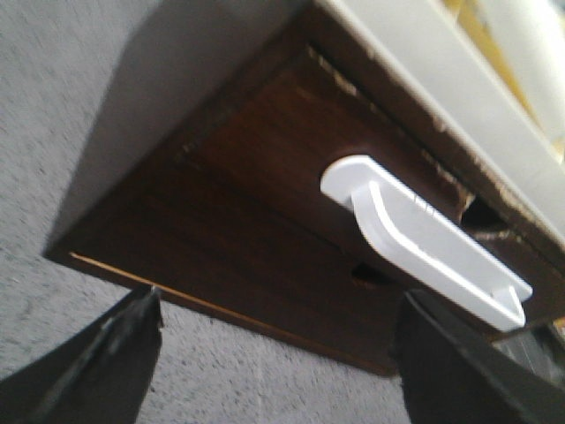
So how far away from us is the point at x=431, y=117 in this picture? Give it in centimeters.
roughly 19.5 centimetres
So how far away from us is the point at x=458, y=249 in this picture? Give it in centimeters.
roughly 26.1 centimetres
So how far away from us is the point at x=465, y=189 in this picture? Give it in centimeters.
roughly 23.2 centimetres
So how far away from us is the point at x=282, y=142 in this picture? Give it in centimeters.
roughly 19.9 centimetres
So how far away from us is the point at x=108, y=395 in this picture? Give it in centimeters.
roughly 8.0 centimetres
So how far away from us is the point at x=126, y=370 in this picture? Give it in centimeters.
roughly 8.9 centimetres
